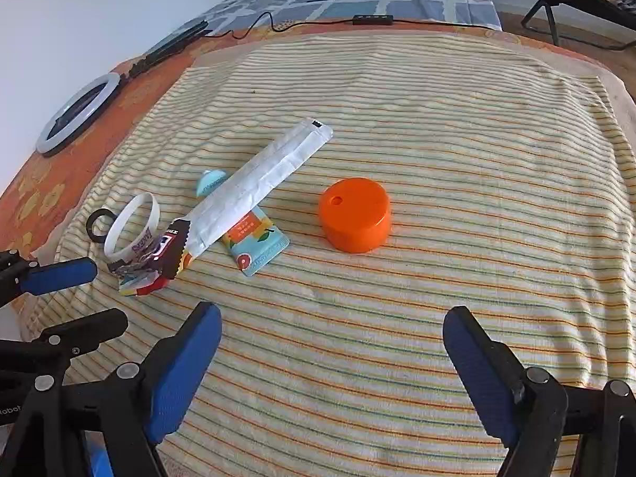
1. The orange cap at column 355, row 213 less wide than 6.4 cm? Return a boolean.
true
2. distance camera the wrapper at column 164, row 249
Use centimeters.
18.6 cm
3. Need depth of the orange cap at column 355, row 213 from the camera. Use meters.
0.195 m
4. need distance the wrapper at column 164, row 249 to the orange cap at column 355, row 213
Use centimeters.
12.2 cm
